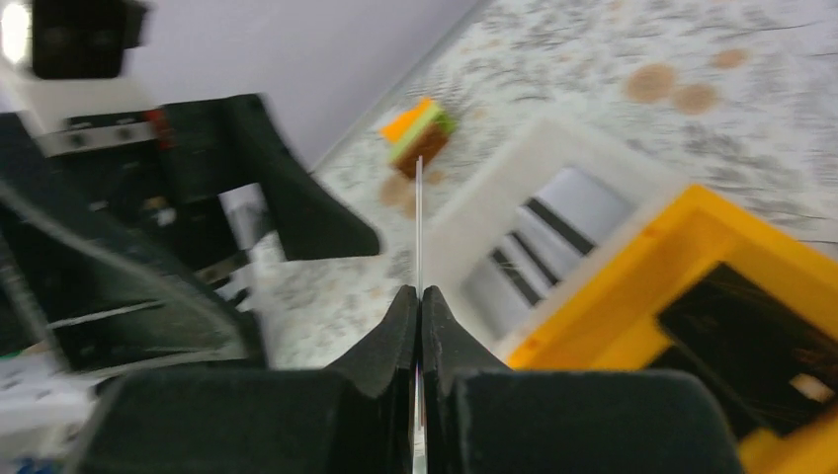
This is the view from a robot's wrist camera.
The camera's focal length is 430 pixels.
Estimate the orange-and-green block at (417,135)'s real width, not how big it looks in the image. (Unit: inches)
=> 3.1 inches
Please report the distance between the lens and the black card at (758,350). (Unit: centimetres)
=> 23.1 centimetres
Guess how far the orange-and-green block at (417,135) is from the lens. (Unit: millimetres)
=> 445 millimetres
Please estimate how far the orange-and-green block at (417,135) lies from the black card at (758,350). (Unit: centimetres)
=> 33.2 centimetres
